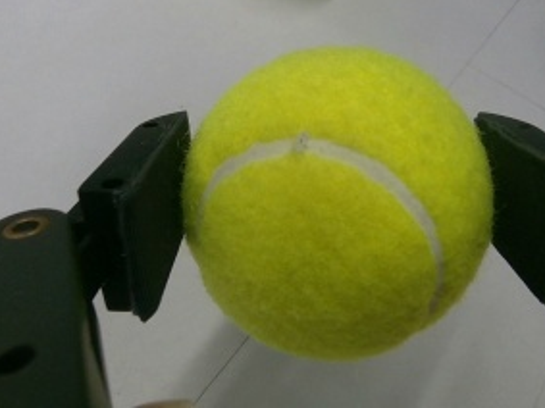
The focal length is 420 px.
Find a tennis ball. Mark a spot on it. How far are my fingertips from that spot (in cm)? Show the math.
Where the fingertips would meet: at (322, 159), depth ≈ 10.8 cm
Tennis ball: at (336, 185), depth ≈ 7.5 cm
Ahead = object depth − fingertip depth = 7.5 − 10.8 = -3.3 cm
Right of the fingertips ≈ 0.1 cm
Down from the fingertips ≈ 0.6 cm
Total distance = √(ahead² + right² + down²) = √((-3.3)² + 0.1² + 0.6²) = 3.4 cm
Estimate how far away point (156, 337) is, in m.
0.145
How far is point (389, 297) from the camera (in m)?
0.079
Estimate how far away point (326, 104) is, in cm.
7.9
